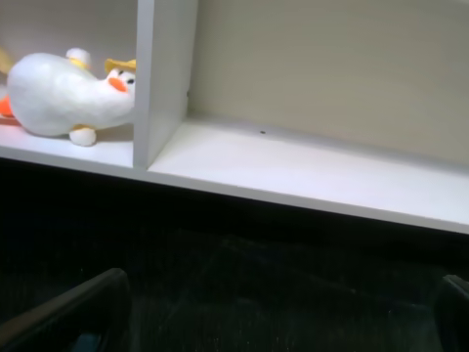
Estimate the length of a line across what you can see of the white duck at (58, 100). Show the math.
Actual size ~ 8.9 cm
Edge pixels: (45, 135), (79, 49)
Apparent size = sqrt((79 - 45)**2 + (135 - 49)**2) = 92 px
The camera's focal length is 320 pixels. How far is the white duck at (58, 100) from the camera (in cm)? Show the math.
Depth = focal length * actual size / apparent size = 320 * 8.9 / 92 = 31.0 cm
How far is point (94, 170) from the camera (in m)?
0.29
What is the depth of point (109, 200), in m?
0.39
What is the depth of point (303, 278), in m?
0.34
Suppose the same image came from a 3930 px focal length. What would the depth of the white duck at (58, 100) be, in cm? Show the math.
Depth = focal length * actual size / apparent size = 3930 * 8.9 / 92 = 380.2 cm
